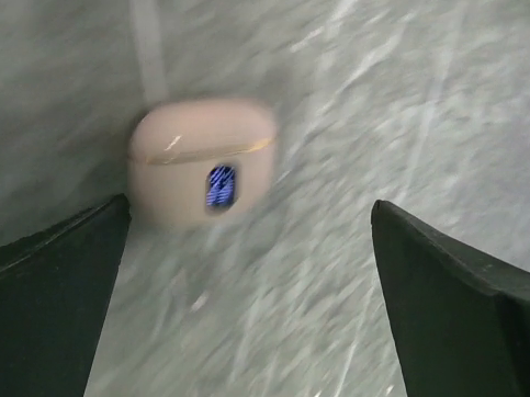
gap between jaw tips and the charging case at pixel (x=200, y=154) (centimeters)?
2.5 cm.

